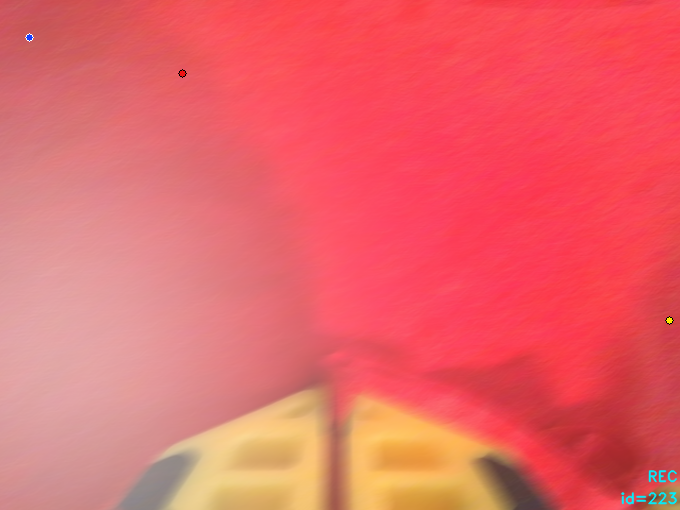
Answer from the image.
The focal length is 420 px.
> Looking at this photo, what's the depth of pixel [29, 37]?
roughly 7.2 cm
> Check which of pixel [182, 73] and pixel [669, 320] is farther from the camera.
pixel [669, 320]
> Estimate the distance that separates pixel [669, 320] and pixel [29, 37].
roughly 19.7 cm
